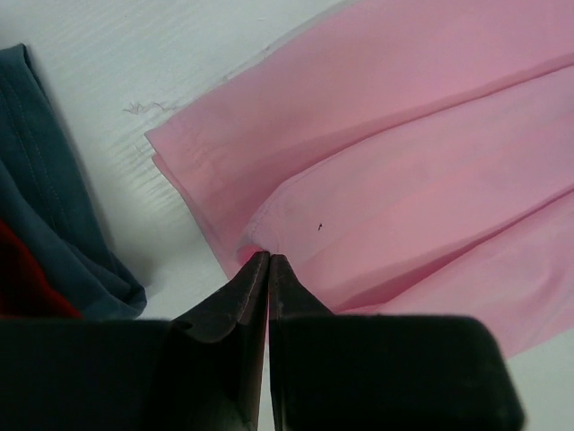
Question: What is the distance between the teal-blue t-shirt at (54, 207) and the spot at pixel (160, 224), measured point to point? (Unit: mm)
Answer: 52

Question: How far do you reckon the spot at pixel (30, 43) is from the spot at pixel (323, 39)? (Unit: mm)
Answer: 143

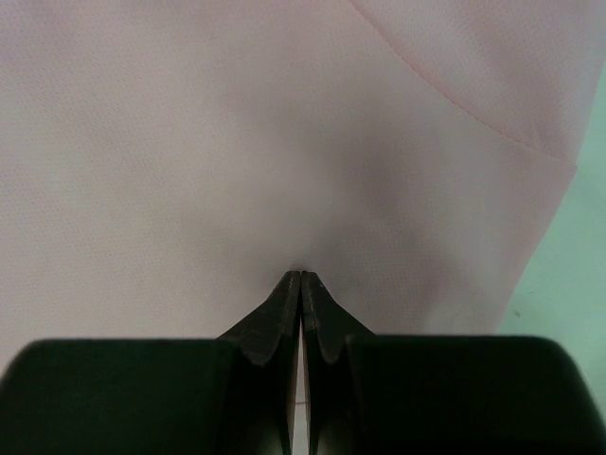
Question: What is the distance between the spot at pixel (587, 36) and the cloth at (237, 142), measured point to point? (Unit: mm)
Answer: 131

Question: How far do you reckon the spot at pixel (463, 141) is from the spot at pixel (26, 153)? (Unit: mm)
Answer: 156

